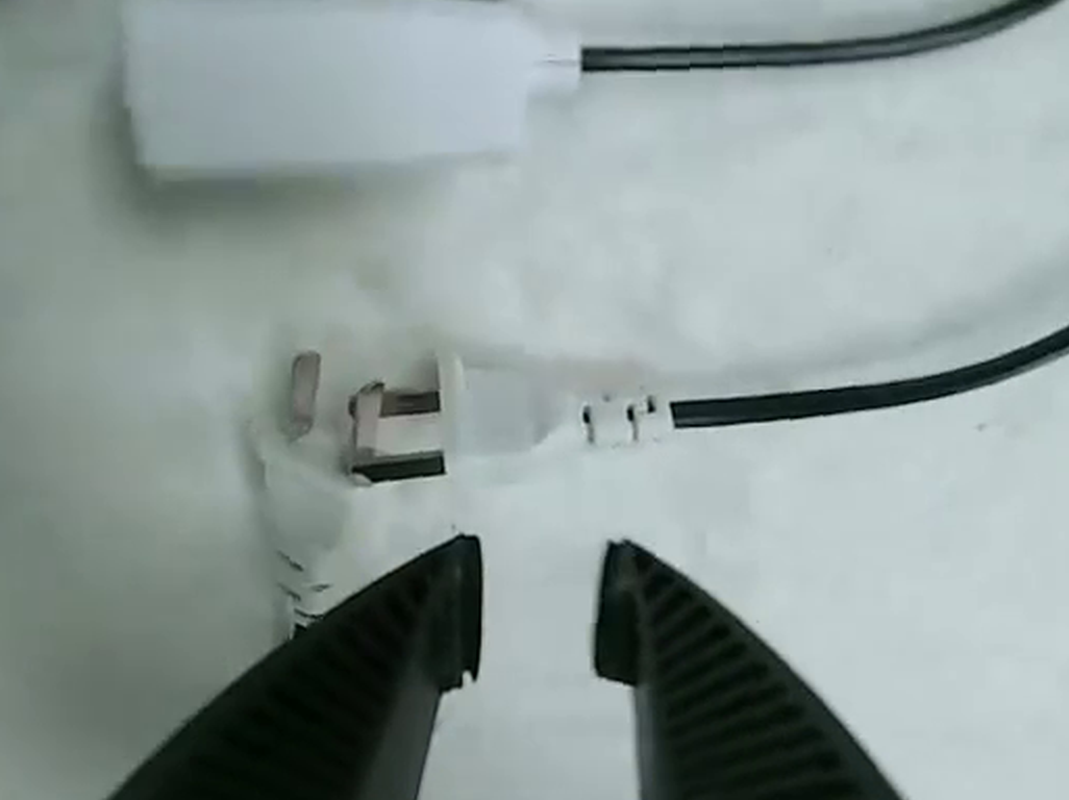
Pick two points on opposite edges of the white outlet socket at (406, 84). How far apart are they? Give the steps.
True span ≈ 6.2 cm
Opposite edges: (123, 84), (576, 84)
Span in the image = 576 − 123 = 453 px
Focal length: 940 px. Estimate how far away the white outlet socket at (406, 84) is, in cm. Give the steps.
Distance from the camera = focal length × true span / span in the image = 940 × 6.2 / 453 = 12.9 cm
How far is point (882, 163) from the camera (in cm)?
14.6
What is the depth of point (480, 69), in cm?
12.3
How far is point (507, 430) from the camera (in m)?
0.17
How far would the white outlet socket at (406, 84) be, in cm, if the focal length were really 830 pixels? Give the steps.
Distance from the camera = focal length × true span / span in the image = 830 × 6.2 / 453 = 11.4 cm
